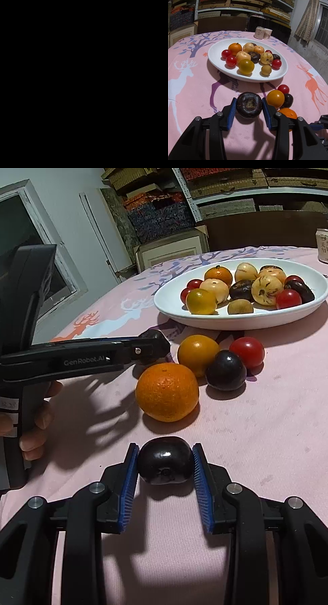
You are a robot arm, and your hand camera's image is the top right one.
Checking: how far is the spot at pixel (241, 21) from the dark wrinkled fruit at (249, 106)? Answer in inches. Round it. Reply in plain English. About 54 inches, straight-line.
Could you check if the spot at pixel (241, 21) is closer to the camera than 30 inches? no
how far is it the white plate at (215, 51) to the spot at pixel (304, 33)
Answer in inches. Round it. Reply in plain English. Close to 63 inches.
